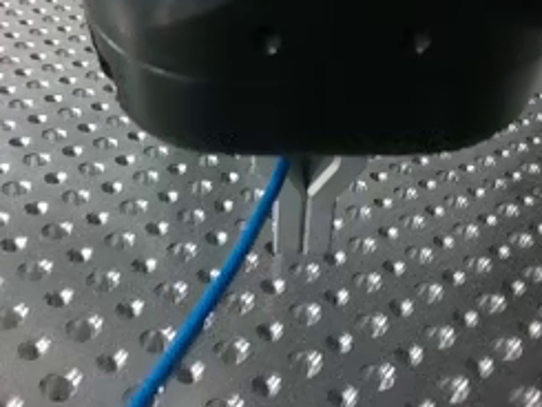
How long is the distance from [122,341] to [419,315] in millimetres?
89

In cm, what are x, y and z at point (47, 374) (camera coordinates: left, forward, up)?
(5.5, 16.4, -4.2)

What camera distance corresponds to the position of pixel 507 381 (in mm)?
189

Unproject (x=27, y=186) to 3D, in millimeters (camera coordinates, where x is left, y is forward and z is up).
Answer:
(84, 231, 6)

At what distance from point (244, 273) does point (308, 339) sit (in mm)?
32

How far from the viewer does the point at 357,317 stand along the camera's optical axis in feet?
0.658

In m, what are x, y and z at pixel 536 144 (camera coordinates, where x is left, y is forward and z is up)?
(-0.127, 0.327, 0.028)

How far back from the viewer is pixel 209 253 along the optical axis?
0.705ft

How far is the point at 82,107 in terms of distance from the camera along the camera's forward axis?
0.284 meters

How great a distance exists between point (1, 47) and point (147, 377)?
0.712 feet

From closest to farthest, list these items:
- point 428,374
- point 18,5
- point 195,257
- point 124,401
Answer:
point 124,401 → point 428,374 → point 195,257 → point 18,5

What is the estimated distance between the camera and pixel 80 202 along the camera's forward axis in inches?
9.00

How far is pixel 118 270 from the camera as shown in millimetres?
200

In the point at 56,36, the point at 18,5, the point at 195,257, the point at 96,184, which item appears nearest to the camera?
the point at 195,257

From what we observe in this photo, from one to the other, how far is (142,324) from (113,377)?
0.020 m

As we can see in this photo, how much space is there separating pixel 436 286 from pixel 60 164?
0.457ft

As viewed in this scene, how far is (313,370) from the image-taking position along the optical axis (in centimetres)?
18.0

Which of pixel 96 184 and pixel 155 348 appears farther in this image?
pixel 96 184

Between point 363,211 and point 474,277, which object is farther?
point 363,211

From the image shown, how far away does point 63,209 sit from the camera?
0.222m

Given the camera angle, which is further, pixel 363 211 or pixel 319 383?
pixel 363 211

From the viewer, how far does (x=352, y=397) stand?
17.4 cm

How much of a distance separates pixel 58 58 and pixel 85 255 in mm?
151
